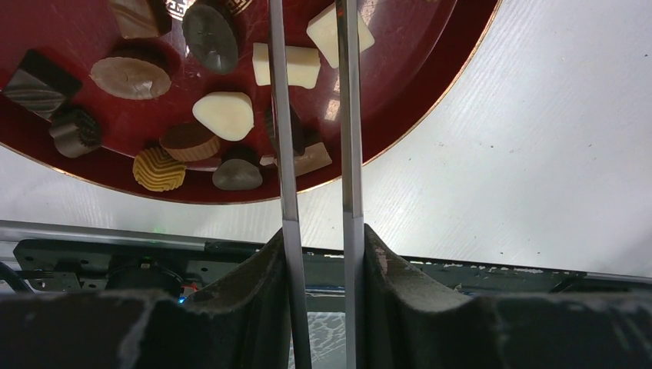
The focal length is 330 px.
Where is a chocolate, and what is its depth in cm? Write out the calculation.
Position in the image: (41, 88)
Edges: (27, 109), (56, 65)
Span in pixels = √((56 − 27)² + (109 − 65)²) = 53 px
Real span ≈ 2.9 cm
Depth = focal length × real span / span in pixels = 330 × 2.9 / 53 = 18.1 cm
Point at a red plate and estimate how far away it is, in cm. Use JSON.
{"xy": [413, 64], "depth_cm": 20.4}
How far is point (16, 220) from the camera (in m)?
0.260
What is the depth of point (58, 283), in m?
0.311
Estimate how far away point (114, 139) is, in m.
0.216
